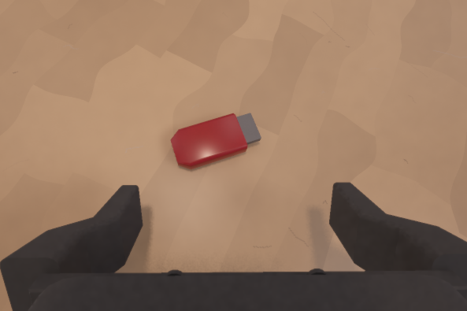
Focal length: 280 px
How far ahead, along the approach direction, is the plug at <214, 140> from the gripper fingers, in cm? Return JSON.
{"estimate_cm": 4.2}
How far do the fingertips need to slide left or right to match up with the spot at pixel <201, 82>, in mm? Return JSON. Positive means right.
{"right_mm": -19}
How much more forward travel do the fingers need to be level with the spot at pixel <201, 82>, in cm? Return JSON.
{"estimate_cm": 7.6}
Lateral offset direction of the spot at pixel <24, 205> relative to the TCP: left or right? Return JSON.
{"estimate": "left"}
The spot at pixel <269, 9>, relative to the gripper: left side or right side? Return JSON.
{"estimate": "right"}
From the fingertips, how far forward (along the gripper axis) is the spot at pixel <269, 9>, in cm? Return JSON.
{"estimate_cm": 11.8}
